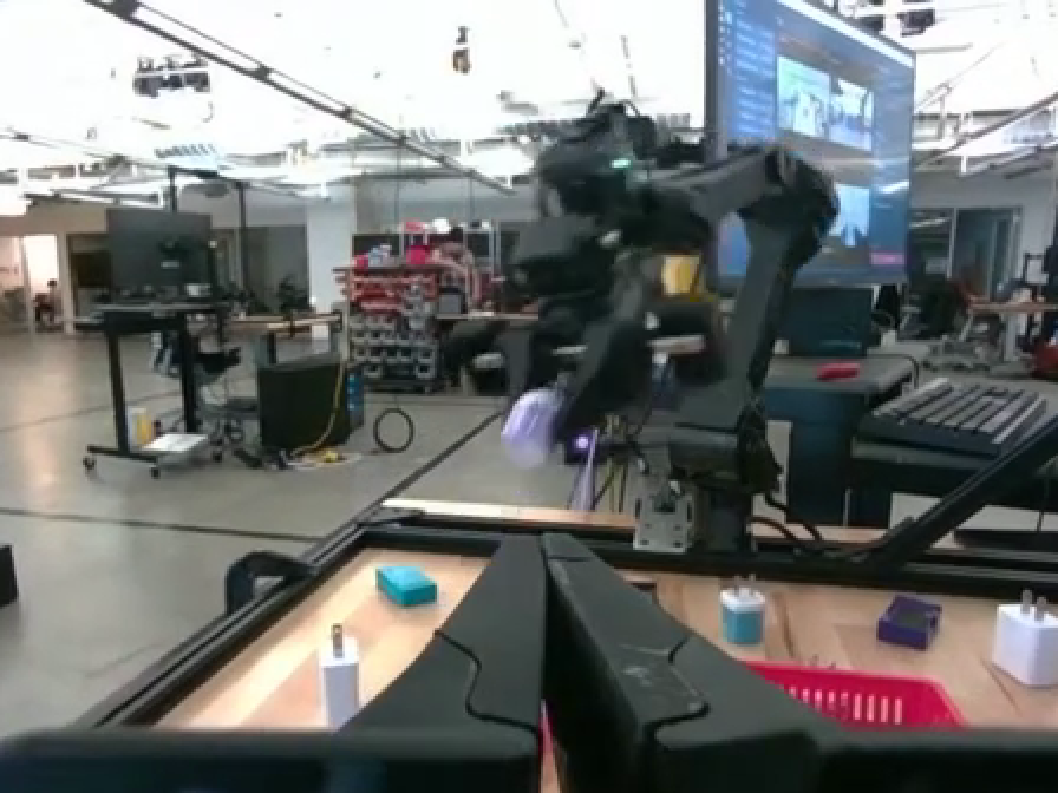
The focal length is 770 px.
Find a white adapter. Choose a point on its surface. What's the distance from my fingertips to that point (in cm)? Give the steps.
Where the fingertips would meet: pixel (540, 565), depth: about 11.0 cm
White adapter: pixel (1033, 636), depth: about 52.2 cm
Forward = object depth - fingertip depth = 52.2 - 11.0 = 41.2 cm
Right of the fingertips: about 37.9 cm
Down from the fingertips: about 12.2 cm
Total distance = sqrt(forward^2 + right^2 + down^2) = sqrt(41.2^2 + 37.9^2 + 12.2^2) = 57.3 cm
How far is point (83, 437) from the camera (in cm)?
480.4
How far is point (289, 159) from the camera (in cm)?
510.1
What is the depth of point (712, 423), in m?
0.709
